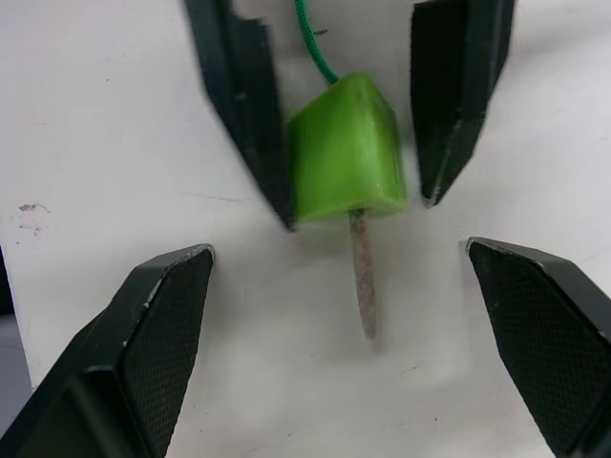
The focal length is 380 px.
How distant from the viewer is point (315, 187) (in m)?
0.091

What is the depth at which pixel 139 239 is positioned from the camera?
0.105 m

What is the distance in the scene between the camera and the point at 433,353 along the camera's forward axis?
105 mm

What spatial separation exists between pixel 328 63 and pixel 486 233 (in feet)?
0.217

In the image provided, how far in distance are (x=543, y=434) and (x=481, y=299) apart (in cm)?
3.8

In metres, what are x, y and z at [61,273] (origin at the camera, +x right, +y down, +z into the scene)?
(-0.069, 0.013, 0.105)

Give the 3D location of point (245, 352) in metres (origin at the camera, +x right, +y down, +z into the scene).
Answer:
(-0.017, 0.035, 0.104)

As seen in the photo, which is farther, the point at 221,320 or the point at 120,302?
the point at 221,320

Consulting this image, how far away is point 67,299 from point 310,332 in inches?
2.73

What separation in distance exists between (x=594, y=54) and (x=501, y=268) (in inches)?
3.02

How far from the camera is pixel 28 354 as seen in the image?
0.104 metres

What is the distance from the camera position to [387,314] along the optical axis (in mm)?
105

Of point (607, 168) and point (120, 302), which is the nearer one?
point (120, 302)

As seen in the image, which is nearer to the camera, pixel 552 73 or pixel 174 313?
pixel 174 313

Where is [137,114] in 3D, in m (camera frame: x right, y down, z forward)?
(-0.048, -0.032, 0.106)

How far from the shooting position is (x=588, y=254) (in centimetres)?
10.8

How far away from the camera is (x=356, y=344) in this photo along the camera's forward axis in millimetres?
104

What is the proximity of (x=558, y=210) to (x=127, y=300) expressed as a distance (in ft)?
0.378

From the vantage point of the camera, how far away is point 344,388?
0.104 metres

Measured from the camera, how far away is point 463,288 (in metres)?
0.106

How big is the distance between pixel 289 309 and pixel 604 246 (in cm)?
9.4
